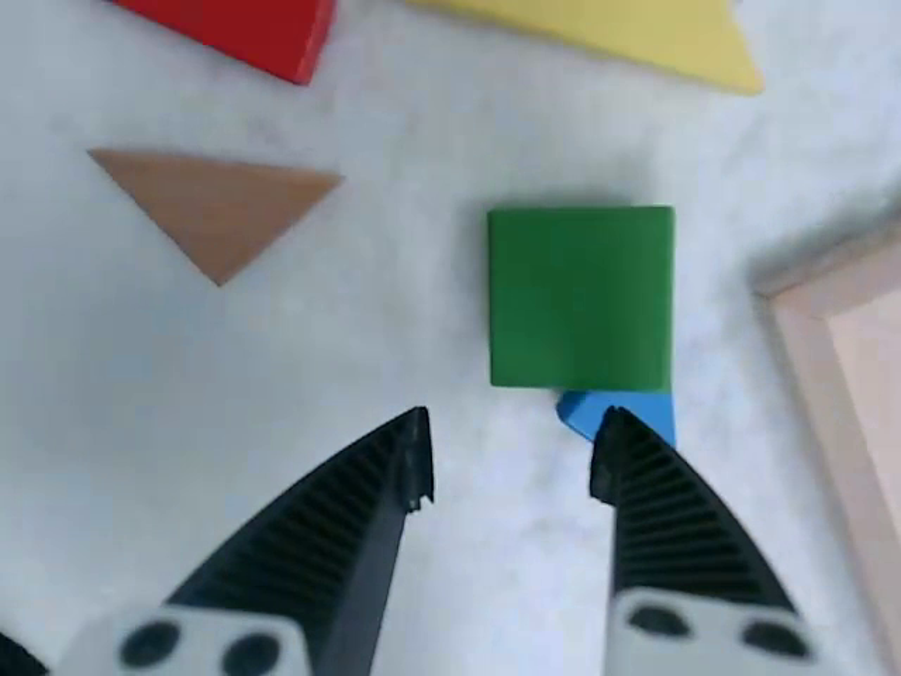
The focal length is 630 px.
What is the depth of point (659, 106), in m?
0.127
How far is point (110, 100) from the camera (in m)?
0.125
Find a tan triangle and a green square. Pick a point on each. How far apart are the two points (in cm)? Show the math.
Tan triangle: at (210, 204), depth ≈ 12.3 cm
Green square: at (579, 295), depth ≈ 12.5 cm
Gap across the image ≈ 7.4 cm
Depth gap = 12.5 − 12.3 = 0.2 cm
Total distance = √(gap across the image² + depth gap²) = √(7.4² + 0.2²) = 7.4 cm
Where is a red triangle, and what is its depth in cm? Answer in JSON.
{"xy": [240, 28], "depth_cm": 11.3}
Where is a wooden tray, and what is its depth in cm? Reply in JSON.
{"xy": [832, 380], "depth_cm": 14.7}
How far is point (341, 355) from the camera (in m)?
0.143
